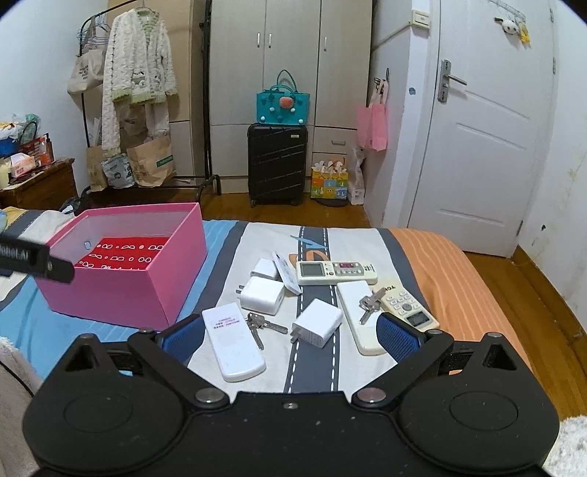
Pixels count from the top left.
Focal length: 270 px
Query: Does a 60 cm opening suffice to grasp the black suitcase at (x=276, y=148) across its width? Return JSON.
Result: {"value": true}
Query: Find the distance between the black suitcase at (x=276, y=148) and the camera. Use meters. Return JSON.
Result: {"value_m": 1.550}
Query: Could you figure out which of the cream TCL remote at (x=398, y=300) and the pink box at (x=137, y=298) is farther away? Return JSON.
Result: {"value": "cream TCL remote"}
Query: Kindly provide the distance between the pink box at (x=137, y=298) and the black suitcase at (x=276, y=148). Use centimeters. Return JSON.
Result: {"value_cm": 143.8}
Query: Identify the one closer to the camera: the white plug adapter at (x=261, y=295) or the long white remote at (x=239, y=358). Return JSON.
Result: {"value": "long white remote"}
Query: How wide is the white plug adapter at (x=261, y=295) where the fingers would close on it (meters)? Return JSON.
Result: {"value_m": 0.063}
